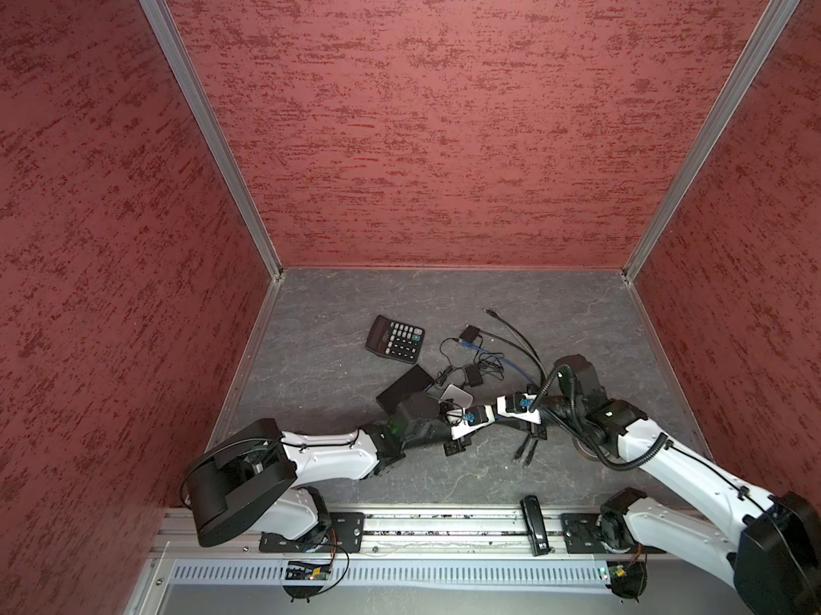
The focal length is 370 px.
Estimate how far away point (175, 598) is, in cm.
70.9
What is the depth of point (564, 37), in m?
0.758
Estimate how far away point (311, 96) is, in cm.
84.5
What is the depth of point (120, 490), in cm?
65.9
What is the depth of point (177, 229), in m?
0.805
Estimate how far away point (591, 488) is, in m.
0.816
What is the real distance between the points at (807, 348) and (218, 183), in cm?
133.9
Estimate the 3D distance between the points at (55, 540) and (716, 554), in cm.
93.4
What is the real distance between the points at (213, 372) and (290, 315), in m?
0.256
